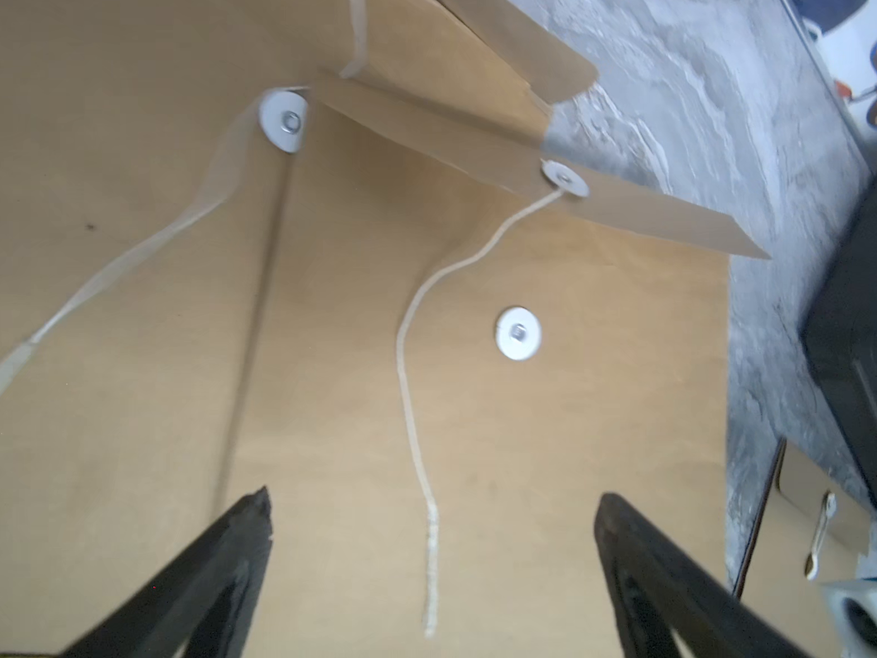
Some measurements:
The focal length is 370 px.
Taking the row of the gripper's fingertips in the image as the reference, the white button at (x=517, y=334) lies above it.
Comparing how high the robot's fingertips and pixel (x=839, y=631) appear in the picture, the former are higher.
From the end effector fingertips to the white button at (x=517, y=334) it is 13.5 centimeters.
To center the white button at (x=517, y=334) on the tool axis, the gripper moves 4.9 centimeters right and 2.3 centimeters down.
